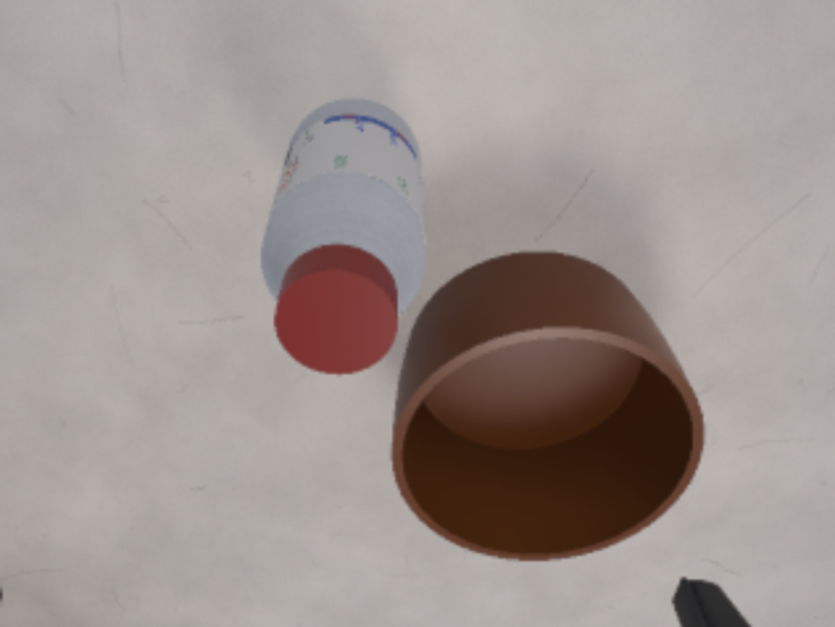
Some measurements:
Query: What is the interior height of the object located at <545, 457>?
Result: roughly 0.053m
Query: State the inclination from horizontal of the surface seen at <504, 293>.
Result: roughly 85 deg
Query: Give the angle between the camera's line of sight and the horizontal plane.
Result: roughly 58 deg
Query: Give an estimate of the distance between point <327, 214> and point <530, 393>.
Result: roughly 0.148m
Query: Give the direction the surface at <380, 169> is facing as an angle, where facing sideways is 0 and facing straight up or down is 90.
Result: roughly 0 deg
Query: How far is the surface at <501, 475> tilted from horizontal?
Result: roughly 83 deg
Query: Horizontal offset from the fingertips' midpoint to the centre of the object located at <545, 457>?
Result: roughly 0.100m
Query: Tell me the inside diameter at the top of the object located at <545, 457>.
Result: roughly 0.095m
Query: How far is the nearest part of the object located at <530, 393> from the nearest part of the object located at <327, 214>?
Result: roughly 0.027m
